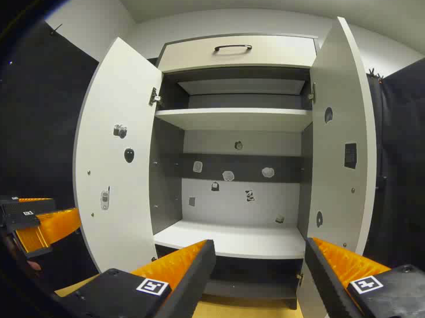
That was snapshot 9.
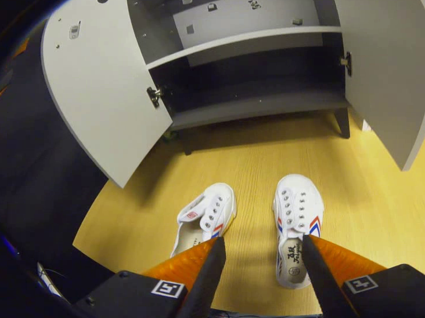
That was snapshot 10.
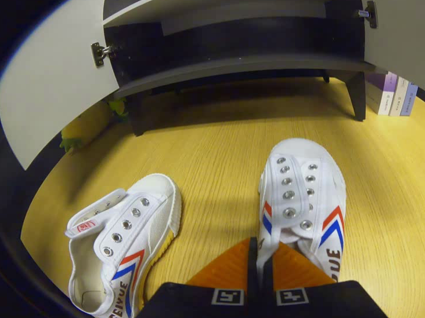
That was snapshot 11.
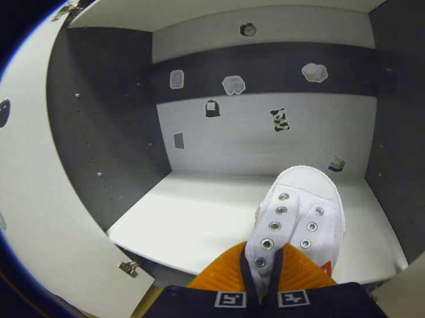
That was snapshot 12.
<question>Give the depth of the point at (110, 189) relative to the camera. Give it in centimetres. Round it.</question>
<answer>It's 33 centimeters away.</answer>
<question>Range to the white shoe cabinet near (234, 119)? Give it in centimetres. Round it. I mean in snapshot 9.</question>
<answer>Looks like 56 centimeters.</answer>
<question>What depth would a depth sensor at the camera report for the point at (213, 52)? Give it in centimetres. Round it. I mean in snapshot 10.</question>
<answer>56 centimeters or so.</answer>
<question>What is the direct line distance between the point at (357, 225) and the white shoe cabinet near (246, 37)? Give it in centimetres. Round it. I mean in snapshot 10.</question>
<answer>Approximately 45 centimeters.</answer>
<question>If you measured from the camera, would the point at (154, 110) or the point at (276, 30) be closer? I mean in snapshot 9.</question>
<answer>Should be the point at (154, 110).</answer>
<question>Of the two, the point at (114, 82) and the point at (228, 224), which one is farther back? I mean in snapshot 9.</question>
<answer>The point at (228, 224), it's more distant.</answer>
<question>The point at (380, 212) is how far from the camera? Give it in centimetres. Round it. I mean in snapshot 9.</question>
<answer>That's 80 centimeters.</answer>
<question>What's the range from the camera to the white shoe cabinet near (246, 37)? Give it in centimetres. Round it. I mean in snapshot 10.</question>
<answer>29 centimeters, roughly.</answer>
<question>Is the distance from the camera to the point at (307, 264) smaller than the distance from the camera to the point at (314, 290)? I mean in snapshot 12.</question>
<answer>no</answer>
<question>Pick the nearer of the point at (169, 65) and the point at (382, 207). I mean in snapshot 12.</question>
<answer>It's the point at (382, 207).</answer>
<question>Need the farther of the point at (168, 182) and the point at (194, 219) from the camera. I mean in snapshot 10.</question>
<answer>That's the point at (168, 182).</answer>
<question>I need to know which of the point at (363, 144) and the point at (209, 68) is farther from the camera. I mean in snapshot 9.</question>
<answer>The point at (209, 68) is farther.</answer>
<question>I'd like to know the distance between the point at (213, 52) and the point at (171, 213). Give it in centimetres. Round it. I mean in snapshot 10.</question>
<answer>roughly 59 centimeters</answer>
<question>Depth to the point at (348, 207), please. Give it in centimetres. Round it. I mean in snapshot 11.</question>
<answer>I'd estimate 15 centimeters.</answer>
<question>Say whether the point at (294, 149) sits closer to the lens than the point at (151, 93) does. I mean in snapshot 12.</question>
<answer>yes</answer>
